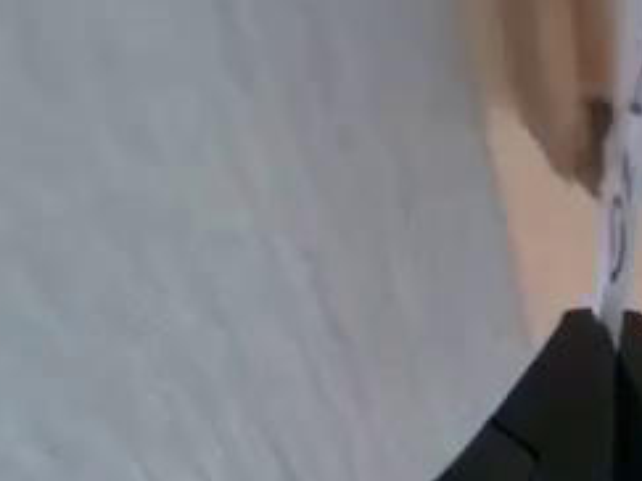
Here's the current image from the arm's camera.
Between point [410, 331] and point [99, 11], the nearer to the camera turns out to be point [99, 11].
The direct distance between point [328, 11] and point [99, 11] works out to 2.3 inches.
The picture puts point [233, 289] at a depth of 10.9 inches.
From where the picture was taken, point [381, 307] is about 11.0 inches away.
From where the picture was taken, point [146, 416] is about 11.6 inches away.
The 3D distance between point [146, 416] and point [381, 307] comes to 3.3 inches.
